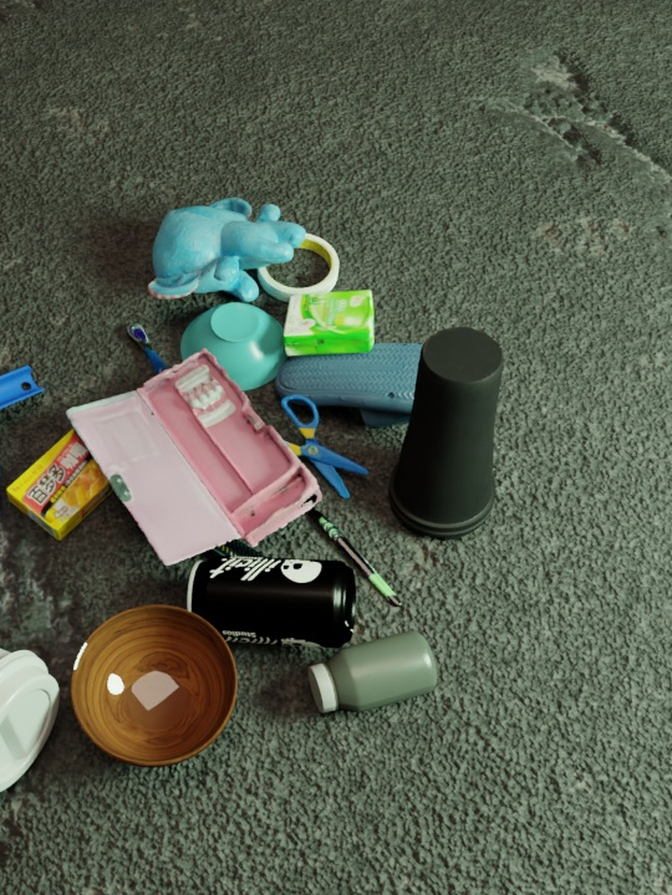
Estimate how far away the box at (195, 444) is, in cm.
114.3
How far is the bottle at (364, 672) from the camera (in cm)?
104.4
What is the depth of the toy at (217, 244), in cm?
128.6
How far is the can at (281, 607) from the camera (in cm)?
106.2
